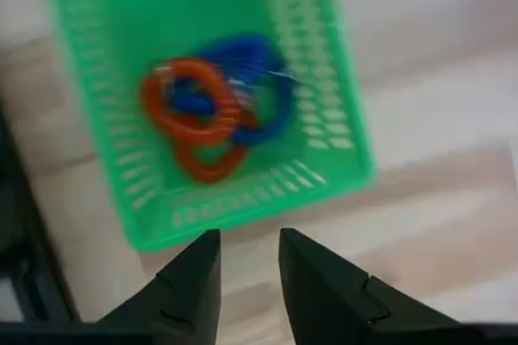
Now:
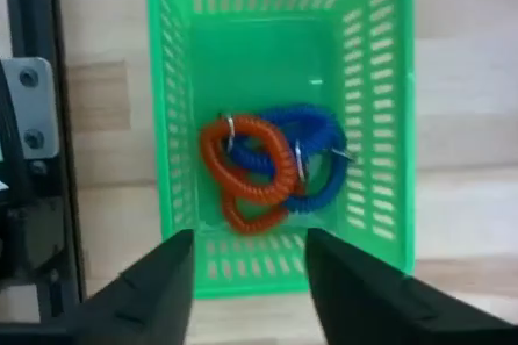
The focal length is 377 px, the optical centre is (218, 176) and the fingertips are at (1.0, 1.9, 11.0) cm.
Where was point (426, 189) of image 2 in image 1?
[377, 98]
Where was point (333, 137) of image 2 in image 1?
[273, 60]
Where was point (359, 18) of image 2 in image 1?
out of view
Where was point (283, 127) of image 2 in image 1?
[220, 61]
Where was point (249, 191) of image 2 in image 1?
[201, 134]
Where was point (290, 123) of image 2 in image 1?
[227, 56]
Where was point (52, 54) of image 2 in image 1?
out of view
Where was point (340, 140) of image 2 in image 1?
[279, 62]
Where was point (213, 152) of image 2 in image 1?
[155, 104]
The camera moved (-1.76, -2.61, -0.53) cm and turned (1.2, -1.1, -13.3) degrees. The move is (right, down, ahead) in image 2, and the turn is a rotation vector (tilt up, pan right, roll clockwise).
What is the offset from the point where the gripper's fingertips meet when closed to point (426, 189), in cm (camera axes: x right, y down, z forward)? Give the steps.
Match in image 1: (377, 98)
Lens distortion: small
Corrected for the turn = (377, 98) rotated by (-1.2, 1.1, 13.3) degrees = (398, 145)
Disparity in y = 145 − 189 = -44 px
Pixels from centre = 145 − 176 = -31 px
Depth = (focal length × move down − pixels from centre × move ahead) ÷ disparity = (377 × (-2.61) − (-31) × (-0.53)) ÷ (-44) = (-983.97 − 16.43) ÷ (-44) = -1000.4 ÷ (-44) = 22.7 cm
Right of the camera ≈ 12.7 cm
Down from the camera ≈ 0.8 cm
Offset = (right, down, depth) − fingertips = (12.7, 0.8, 22.7) − (1.0, 1.9, 11.0) = (11.7, -1.1, 11.7) cm
Between the fingers? no
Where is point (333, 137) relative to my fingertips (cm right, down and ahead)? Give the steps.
Match in image 1: (273, 60)
Lens distortion: small
Corrected for the turn = (273, 60) rotated by (-1.2, 1.1, 13.3) degrees = (304, 85)
Disparity in y = 85 − 137 = -52 px
Pixels from centre = 85 − 176 = -91 px
Depth = (focal length × move down − pixels from centre × move ahead) ÷ disparity = (377 × (-2.61) − (-91) × (-0.53)) ÷ (-52) = (-983.97 − 48.23) ÷ (-52) = -1032.2 ÷ (-52) = 19.9 cm
Right of the camera = (x − centre x) × depth ÷ focal length = (333 − 218) × 19.9 ÷ 377 = 6.1 cm
Down from the camera = (y − centre y) × depth ÷ focal length = (137 − 176) × 19.9 ÷ 377 = -2.1 cm
Offset = (right, down, depth) − fingertips = (6.1, -2.1, 19.9) − (1.0, 1.9, 11.0) = (5.1, -4.0, 8.9) cm
Between the fingers? no
